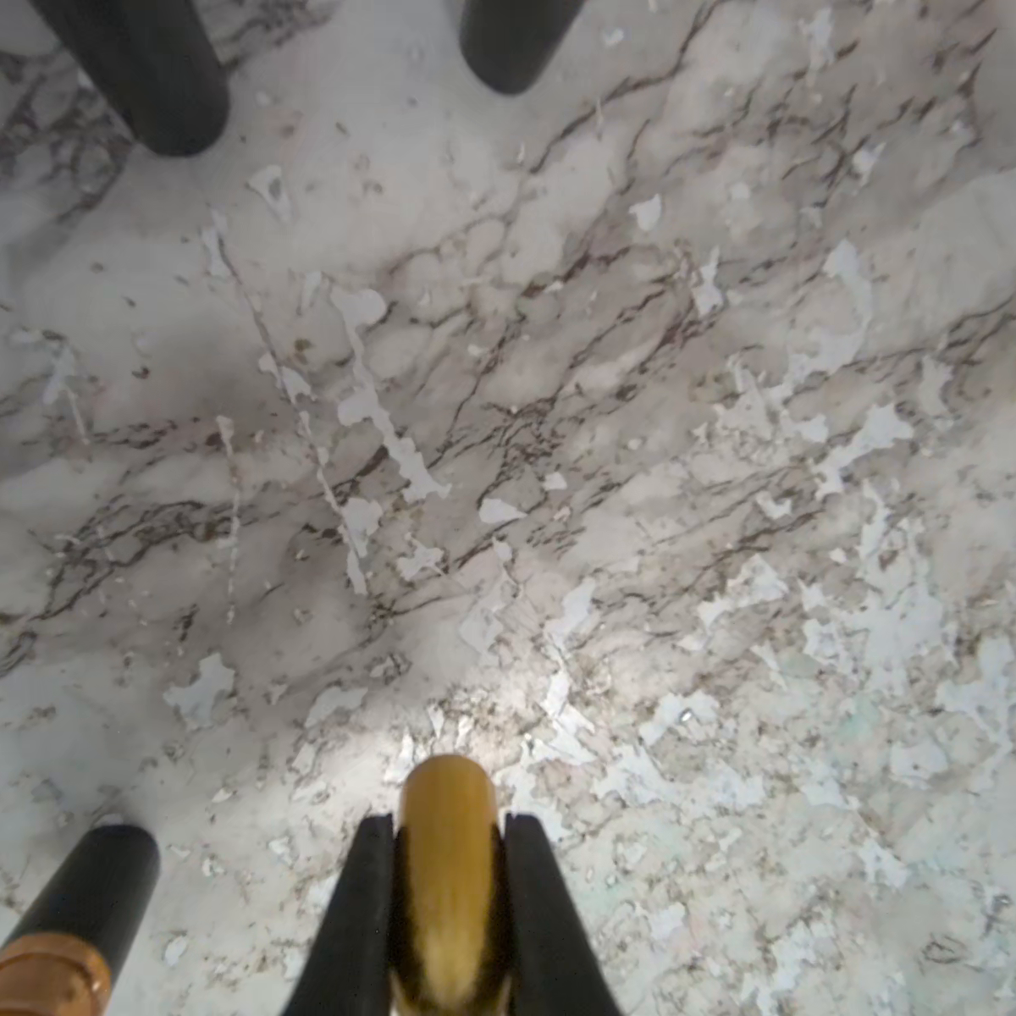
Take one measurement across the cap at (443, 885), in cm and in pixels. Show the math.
Physical size: about 1.6 cm
Edge pixels: (394, 885), (505, 885)
Size in the image = 505 - 394 = 111 px
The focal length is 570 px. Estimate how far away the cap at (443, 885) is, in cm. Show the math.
Depth = focal length * physical size / size in the image = 570 * 1.6 / 111 = 8.2 cm
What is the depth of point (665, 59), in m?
0.11
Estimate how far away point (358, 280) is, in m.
0.11
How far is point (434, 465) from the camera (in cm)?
11.9
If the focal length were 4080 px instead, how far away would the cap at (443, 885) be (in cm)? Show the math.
Depth = focal length * physical size / size in the image = 4080 * 1.6 / 111 = 58.8 cm
